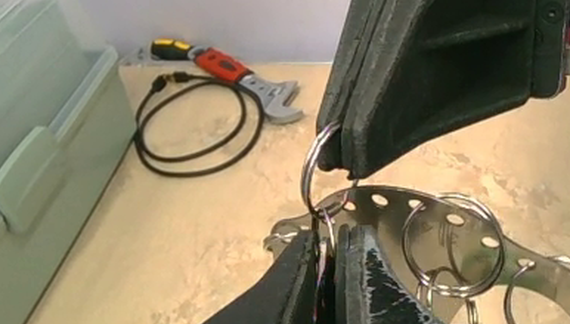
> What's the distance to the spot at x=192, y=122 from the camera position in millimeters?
807
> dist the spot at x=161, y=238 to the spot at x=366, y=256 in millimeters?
562
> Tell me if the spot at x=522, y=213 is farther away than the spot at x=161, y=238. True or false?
false
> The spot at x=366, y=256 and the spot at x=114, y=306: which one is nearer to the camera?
spot at x=366, y=256
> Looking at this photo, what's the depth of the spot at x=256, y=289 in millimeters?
107
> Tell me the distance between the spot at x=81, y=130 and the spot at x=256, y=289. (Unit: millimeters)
620
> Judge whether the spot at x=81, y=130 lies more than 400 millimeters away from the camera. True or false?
true
